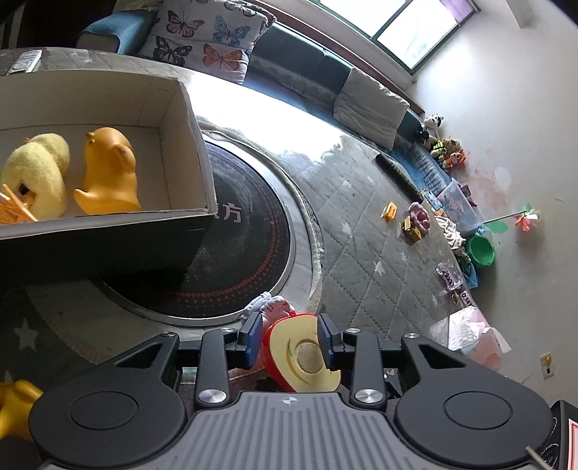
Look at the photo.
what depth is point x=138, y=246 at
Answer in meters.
The depth is 0.150 meters.

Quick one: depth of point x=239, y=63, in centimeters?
I'd estimate 117.0 centimeters.

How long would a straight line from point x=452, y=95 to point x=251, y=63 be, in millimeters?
Around 1956 millimeters, point to point.

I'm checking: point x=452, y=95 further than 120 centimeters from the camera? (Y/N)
Y

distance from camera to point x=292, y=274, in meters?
The depth is 0.273 meters.

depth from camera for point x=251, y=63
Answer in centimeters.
I'd say 139.4 centimeters.

